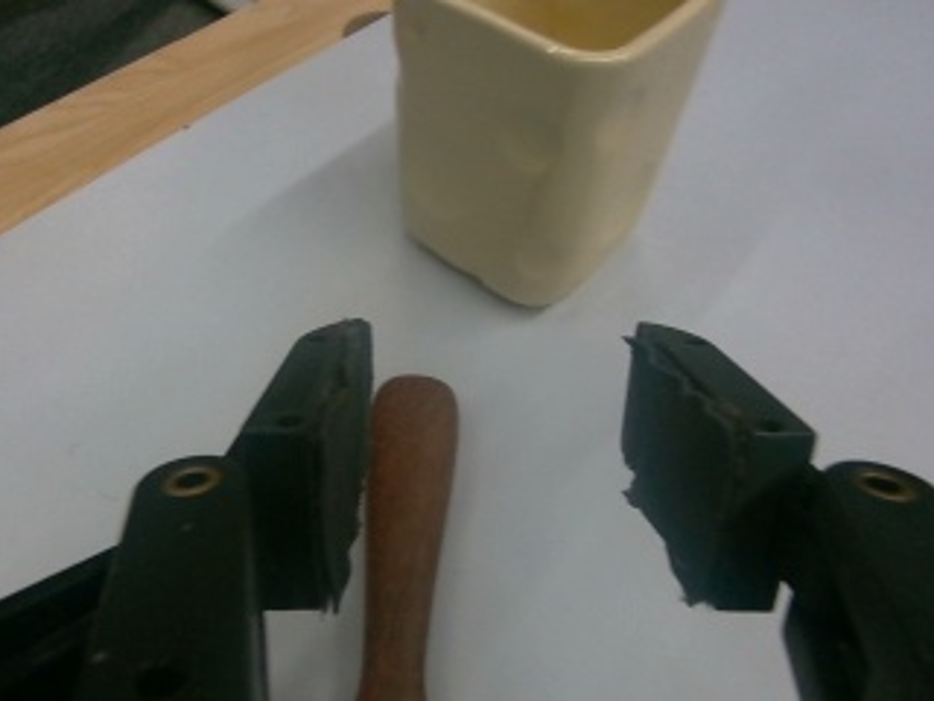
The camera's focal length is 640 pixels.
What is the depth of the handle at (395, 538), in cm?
19.2
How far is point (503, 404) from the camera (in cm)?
22.8
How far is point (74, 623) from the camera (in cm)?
6.4
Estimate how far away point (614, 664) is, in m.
0.18
